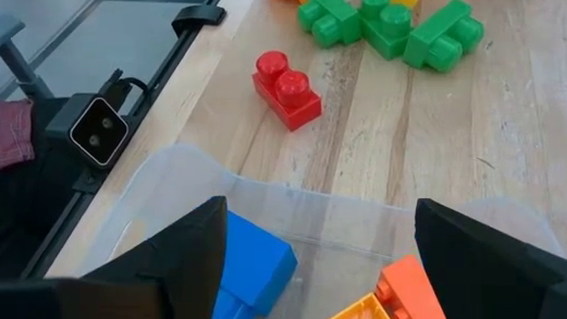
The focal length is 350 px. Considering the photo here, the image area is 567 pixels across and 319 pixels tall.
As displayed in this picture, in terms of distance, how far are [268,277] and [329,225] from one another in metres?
0.065

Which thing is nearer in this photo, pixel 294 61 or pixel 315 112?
pixel 315 112

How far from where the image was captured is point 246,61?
34.6 cm

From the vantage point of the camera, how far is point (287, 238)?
0.781 ft

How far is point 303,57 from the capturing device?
1.104 feet

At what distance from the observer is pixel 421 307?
0.168m

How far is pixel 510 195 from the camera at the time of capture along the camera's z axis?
8.98 inches

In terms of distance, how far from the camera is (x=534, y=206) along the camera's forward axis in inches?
8.72

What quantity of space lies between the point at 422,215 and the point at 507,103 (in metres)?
0.225

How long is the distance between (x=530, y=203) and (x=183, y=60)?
326mm

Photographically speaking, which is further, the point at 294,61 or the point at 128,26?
the point at 128,26

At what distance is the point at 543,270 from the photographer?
0.062 meters

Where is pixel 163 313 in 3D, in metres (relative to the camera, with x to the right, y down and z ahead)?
(-0.022, 0.028, 0.064)

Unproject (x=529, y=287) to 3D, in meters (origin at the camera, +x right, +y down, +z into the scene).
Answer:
(0.044, 0.023, 0.061)

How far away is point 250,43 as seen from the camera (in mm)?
361

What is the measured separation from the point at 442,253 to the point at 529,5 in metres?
0.351

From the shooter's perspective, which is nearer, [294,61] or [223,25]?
[294,61]
